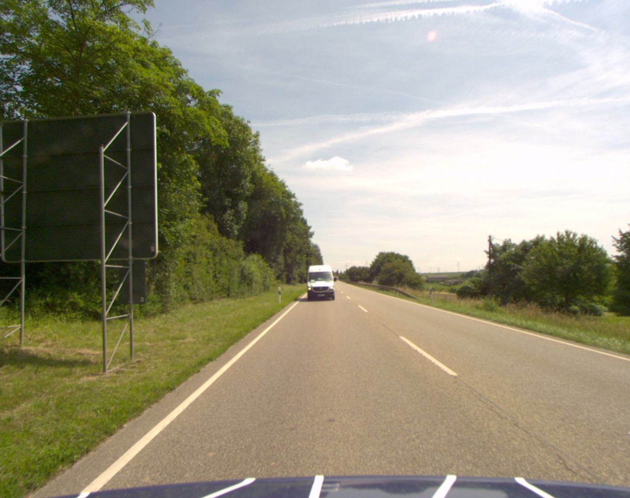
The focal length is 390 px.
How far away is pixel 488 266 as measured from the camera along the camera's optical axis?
2108 inches

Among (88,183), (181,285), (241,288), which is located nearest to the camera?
(88,183)

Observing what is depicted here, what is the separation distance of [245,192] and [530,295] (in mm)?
36983

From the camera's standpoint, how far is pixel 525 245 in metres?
48.9

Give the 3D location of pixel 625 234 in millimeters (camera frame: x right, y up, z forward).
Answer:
(45749, 1942, 57330)

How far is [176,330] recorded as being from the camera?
12828mm

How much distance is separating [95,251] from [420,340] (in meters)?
8.13

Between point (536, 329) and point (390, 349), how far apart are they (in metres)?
7.35

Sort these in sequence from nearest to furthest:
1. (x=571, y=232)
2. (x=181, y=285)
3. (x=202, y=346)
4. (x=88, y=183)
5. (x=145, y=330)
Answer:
(x=88, y=183) < (x=202, y=346) < (x=145, y=330) < (x=181, y=285) < (x=571, y=232)

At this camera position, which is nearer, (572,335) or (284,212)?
(572,335)

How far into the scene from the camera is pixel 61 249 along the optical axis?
823 centimetres

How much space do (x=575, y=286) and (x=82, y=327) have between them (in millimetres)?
39621

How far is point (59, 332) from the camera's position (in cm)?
1013

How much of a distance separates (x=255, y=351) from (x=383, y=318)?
805cm

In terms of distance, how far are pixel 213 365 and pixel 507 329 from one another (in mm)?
10103

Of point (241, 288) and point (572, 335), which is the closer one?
point (572, 335)

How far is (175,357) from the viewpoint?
860 cm

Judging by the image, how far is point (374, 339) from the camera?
10.5m

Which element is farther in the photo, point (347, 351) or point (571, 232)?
point (571, 232)

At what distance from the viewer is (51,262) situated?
8.25 m

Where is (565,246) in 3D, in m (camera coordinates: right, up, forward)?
(24.21, 0.11, 37.55)

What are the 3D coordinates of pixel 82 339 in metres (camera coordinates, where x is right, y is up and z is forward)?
(-5.99, -2.35, 9.98)

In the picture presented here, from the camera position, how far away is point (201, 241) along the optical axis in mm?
22014
